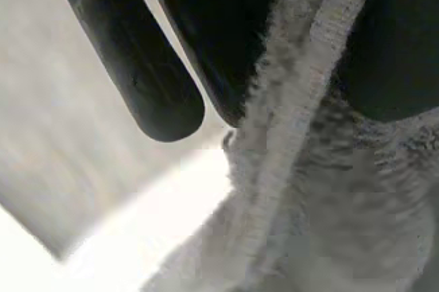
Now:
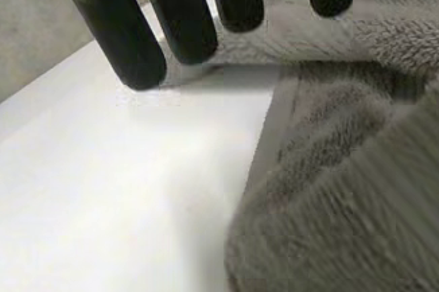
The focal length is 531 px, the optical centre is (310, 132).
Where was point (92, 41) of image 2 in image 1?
[179, 170]
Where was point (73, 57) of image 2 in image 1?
[160, 188]
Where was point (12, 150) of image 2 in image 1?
out of view
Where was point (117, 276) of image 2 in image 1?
out of view
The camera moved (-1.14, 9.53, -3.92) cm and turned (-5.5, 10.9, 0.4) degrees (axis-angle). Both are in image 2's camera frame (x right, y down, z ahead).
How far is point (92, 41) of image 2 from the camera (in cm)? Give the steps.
In image 1: (179, 170)
Lens distortion: small
With the camera's turn undone = (179, 170) rotated by (5.5, -10.9, -0.4) degrees = (66, 121)
Parallax in y = 121 - 41 = 80 px
Pixels from centre = 121 - 132 = -11 px
Depth = (focal length × move down - pixels from centre × move ahead) / parallax = (531 × 9.53 - (-11) × (-3.92)) / 80 = (5060.43 - 43.12) / 80 = 5017.31 / 80 = 62.7 cm
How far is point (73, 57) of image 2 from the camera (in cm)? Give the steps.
In image 1: (160, 188)
Lens distortion: small
With the camera's turn undone = (160, 188) rotated by (5.5, -10.9, -0.4) degrees = (45, 140)
Parallax in y = 140 - 57 = 83 px
Pixels from centre = 140 - 132 = 8 px
Depth = (focal length × move down - pixels from centre × move ahead) / parallax = (531 × 9.53 - 8 × (-3.92)) / 83 = (5060.43 - (-31.36)) / 83 = 5091.79 / 83 = 61.3 cm
